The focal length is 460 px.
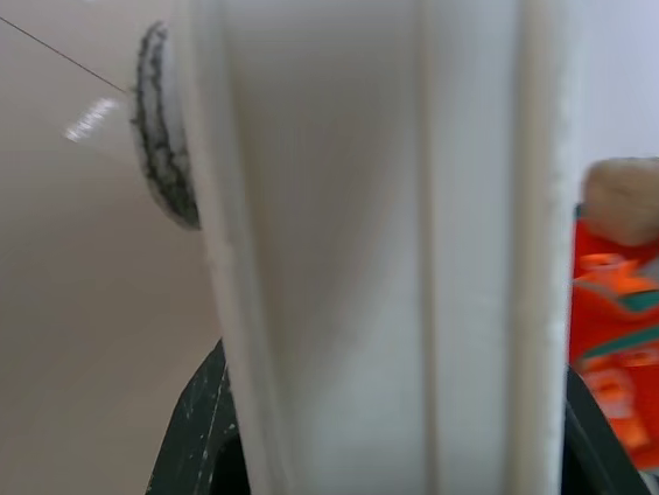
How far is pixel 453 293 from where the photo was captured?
5.7cm

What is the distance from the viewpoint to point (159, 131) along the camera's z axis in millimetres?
63

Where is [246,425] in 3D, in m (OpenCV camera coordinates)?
(-0.010, 0.023, 0.057)

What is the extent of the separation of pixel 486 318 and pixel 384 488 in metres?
0.026

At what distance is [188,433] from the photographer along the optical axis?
0.062 metres

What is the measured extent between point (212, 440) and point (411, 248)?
0.037m

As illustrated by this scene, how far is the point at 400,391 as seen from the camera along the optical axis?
0.057 m

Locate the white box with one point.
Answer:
[390, 246]

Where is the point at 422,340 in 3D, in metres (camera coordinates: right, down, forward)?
(0.012, 0.012, 0.057)

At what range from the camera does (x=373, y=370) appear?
0.186 feet

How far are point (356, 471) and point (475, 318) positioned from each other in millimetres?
25

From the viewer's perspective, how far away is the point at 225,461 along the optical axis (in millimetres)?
60

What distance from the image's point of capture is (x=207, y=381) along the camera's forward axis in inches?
2.69

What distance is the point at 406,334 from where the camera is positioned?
57 millimetres

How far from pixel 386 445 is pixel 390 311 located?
0.057ft
